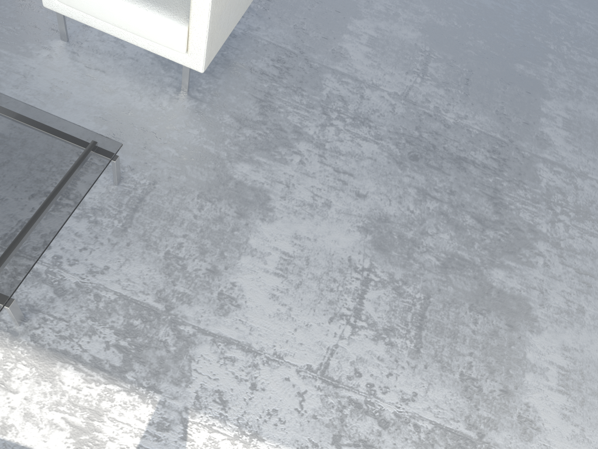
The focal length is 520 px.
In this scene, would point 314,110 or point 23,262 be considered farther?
point 314,110

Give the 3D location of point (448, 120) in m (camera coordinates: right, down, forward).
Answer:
(0.78, -0.55, 2.71)

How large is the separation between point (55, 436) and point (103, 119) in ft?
4.13

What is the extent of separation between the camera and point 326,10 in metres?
2.96

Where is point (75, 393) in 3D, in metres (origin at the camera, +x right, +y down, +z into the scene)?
(-0.70, 0.53, 1.61)

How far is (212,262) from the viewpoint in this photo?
1961 millimetres

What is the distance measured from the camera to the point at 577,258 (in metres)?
2.42

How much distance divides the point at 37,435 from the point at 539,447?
1.70m

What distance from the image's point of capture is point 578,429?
6.42 feet

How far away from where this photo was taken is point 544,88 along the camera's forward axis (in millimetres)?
3067

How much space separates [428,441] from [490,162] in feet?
4.72

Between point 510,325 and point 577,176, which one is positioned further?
point 577,176

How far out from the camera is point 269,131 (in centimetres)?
238

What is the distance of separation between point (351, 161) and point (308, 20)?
0.98m

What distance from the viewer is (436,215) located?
235 cm

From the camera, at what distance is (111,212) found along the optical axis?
1.97 metres

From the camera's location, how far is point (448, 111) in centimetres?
275

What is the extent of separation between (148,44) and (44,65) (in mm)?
479

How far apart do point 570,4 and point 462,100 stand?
1607mm

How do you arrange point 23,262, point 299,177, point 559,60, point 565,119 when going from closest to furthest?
point 23,262, point 299,177, point 565,119, point 559,60

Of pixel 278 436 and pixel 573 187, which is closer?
pixel 278 436

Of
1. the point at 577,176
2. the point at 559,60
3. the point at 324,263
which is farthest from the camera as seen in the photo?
the point at 559,60

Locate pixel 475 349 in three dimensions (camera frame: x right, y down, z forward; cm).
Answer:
(69, 49, 203)
